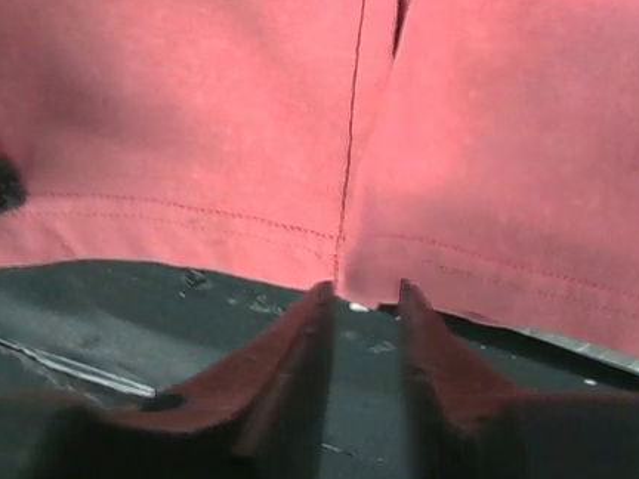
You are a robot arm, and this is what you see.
Q1. The spot at pixel (515, 52): more than 7.2 centimeters from the lens or not? Write 1 for yes and 0 for no.
A1. 1

Q2. How far back from the lens is the spot at pixel (188, 365)?
A2. 21.6 centimeters

Q3. The spot at pixel (161, 355) closer than 40 centimeters to the lens? Write 1 for yes and 0 for no.
A3. 1

Q4. From the camera, how far is the spot at pixel (320, 198)?
A4. 17.7 centimeters

Q5. Report the depth value at the spot at pixel (124, 58).
A5. 17.1 centimeters

Q6. I'd like the distance from the camera to the spot at pixel (14, 377).
A6. 23.9 centimeters

